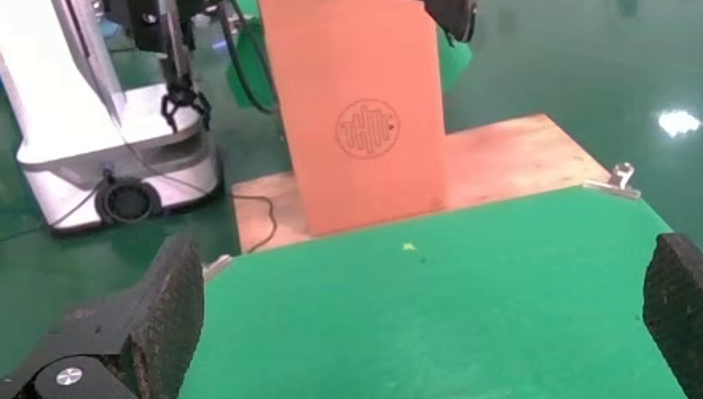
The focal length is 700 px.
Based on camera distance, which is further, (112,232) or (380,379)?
(112,232)

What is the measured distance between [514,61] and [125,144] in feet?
4.366

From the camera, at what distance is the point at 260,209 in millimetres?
2130

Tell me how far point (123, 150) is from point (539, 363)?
1.679 metres

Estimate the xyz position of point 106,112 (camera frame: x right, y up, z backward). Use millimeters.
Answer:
(-711, 251, -2059)

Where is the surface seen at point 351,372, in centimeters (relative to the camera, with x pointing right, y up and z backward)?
(0.0, -17.1, -68.1)

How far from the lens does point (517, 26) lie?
270.2 cm

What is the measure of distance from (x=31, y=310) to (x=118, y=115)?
0.621 m

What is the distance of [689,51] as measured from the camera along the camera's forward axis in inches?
95.36

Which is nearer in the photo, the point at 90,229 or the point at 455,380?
the point at 455,380

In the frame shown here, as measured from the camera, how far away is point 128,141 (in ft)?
6.804

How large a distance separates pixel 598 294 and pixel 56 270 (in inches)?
69.21

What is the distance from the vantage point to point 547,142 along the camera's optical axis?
2.022 metres

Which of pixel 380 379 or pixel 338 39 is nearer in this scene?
pixel 380 379

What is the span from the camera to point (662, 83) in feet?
7.351

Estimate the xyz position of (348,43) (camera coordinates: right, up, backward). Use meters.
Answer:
(-0.006, 0.329, -1.490)

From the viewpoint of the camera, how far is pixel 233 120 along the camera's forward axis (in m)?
2.673

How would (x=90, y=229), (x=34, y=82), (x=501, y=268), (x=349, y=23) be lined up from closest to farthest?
(x=501, y=268) < (x=349, y=23) < (x=34, y=82) < (x=90, y=229)

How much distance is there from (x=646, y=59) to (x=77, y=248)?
6.511 feet

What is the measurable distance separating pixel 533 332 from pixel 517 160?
1.301 metres

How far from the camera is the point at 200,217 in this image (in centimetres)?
220.1

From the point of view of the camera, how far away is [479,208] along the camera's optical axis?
900 millimetres

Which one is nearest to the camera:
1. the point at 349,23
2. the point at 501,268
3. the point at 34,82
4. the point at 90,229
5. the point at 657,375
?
the point at 657,375
